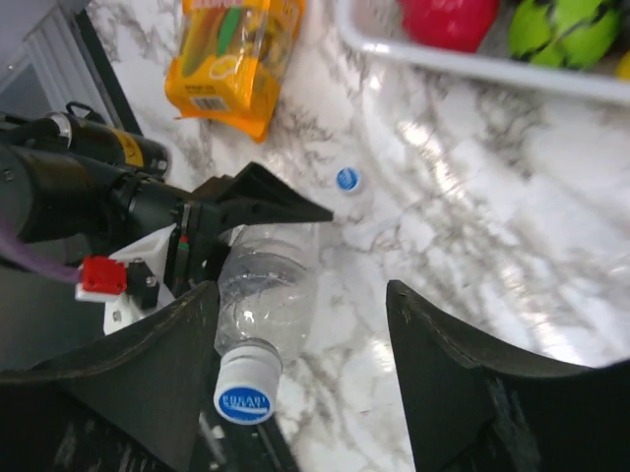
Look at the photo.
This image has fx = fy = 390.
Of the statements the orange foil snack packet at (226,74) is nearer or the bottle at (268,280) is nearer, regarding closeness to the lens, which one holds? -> the bottle is nearer
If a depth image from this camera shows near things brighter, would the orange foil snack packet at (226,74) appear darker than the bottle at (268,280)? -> yes
